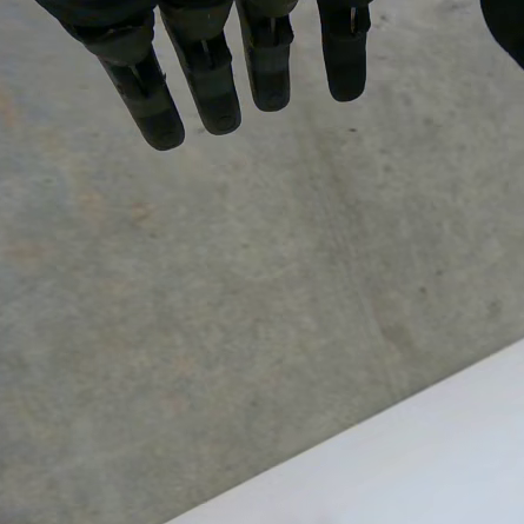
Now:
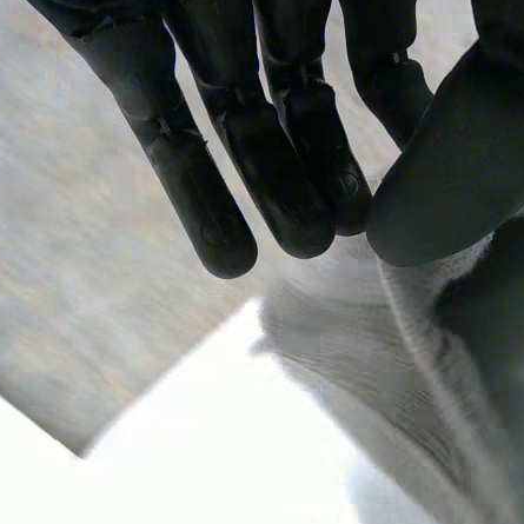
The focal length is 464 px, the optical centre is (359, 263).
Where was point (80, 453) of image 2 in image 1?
out of view
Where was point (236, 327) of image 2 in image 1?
[212, 520]
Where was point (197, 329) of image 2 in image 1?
[176, 502]
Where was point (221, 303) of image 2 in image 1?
[207, 483]
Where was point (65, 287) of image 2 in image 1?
[75, 436]
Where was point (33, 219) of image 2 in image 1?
[74, 370]
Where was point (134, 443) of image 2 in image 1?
out of view
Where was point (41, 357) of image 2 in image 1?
[25, 495]
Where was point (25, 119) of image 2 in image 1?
[104, 286]
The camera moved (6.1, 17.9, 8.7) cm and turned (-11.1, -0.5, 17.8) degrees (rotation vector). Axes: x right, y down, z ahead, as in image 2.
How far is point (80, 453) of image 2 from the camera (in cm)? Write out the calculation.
Match in image 1: out of view, so can't triangulate
Depth ≈ 57.8 cm
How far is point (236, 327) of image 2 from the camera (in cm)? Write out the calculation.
Match in image 1: (212, 520)
Lens distortion: small
Corrected for the turn = (212, 520) rotated by (11.1, 0.5, -17.8) degrees = (294, 442)
Parallax in y = 442 - 327 = 115 px
Pixels from centre = 442 - 263 = 179 px
Depth = (focal length × move down - pixels from centre × move ahead) / parallax = (464 × 17.9 - 179 × 8.7) / 115 = (8305.6 - 1557.3) / 115 = 6748.3 / 115 = 58.7 cm
